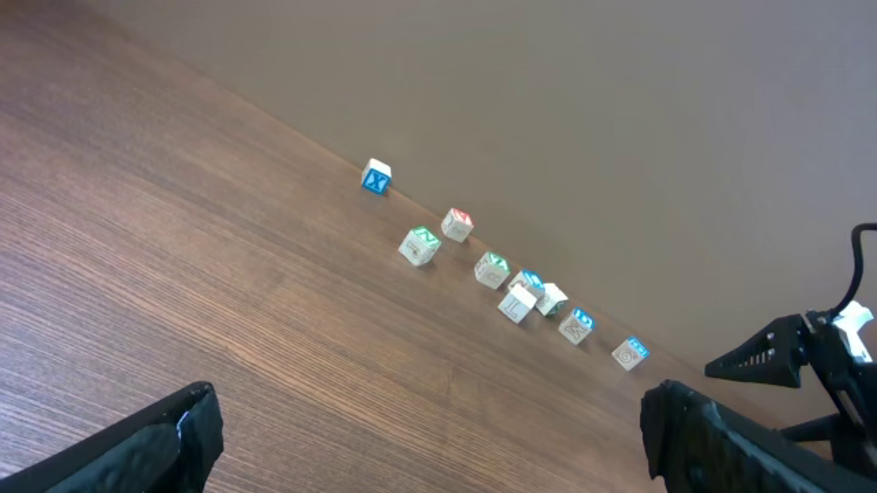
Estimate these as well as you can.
The side-to-side move that centers the gripper on the pale cube at pixel (491, 267) is 60 mm to the right.
From the end effector fingertips to the small wooden cube at pixel (518, 301) it is 422 mm.
The pale cube at pixel (491, 267) is at a depth of 538 mm.
